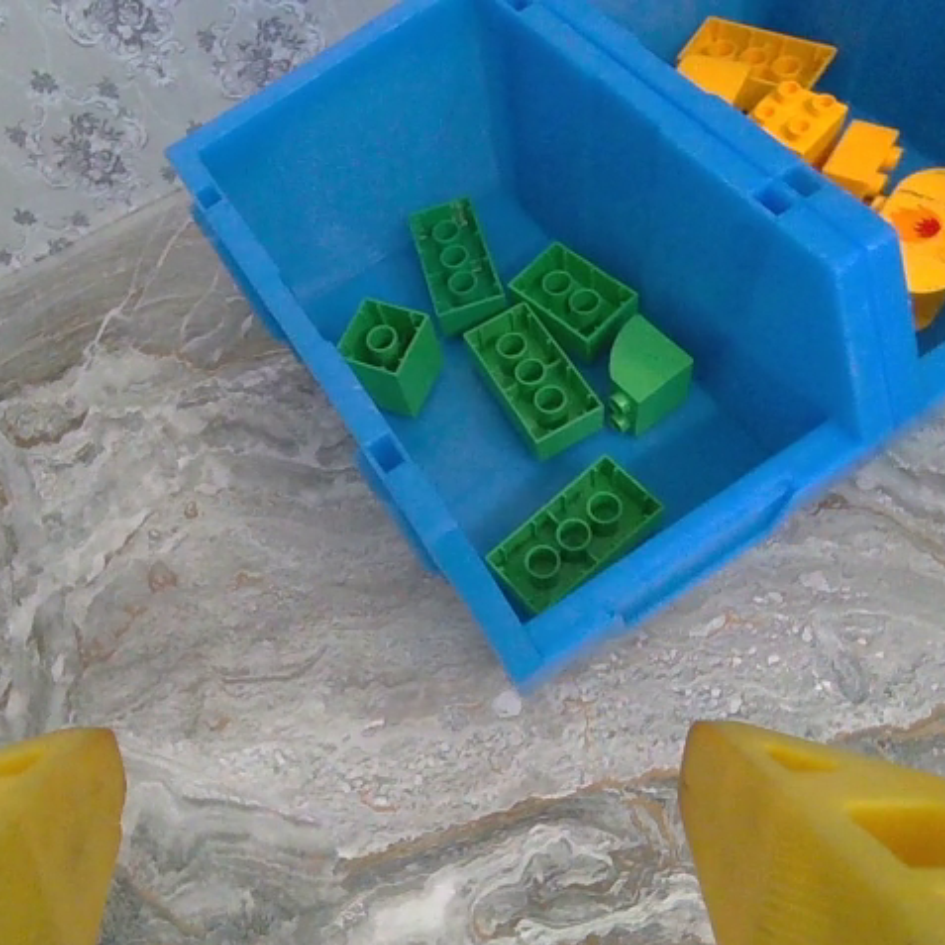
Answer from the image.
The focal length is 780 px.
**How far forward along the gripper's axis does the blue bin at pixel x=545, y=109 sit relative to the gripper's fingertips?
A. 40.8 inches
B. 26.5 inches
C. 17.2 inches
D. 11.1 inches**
D

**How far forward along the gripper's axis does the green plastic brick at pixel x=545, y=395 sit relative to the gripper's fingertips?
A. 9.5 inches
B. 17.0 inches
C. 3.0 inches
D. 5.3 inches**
A

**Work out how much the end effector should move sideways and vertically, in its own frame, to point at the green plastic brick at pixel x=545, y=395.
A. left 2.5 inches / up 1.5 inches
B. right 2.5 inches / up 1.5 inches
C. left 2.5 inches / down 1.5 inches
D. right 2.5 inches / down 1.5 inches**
D

